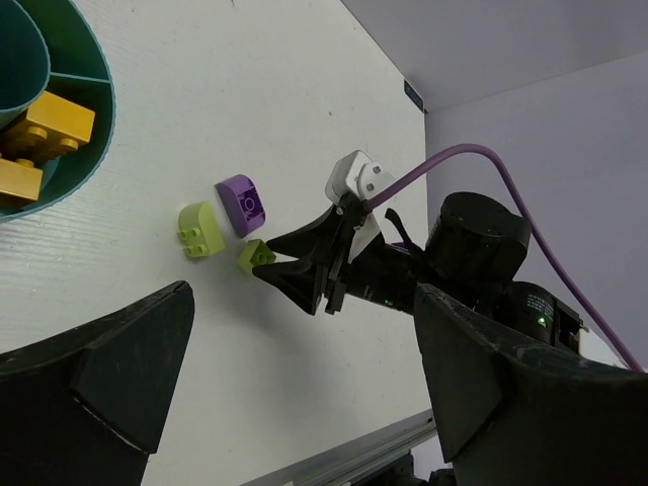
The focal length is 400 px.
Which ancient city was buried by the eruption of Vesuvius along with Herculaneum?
Pompeii
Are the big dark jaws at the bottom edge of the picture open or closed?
They're open.
Can you tell how far the metal rail at column 345, row 461 is from the camera?
about 0.555 metres
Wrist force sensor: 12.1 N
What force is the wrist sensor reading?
12.1 N
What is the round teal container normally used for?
It's used for holding and sorting small things.
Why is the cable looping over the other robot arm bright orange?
It isn't orange, it's purple.
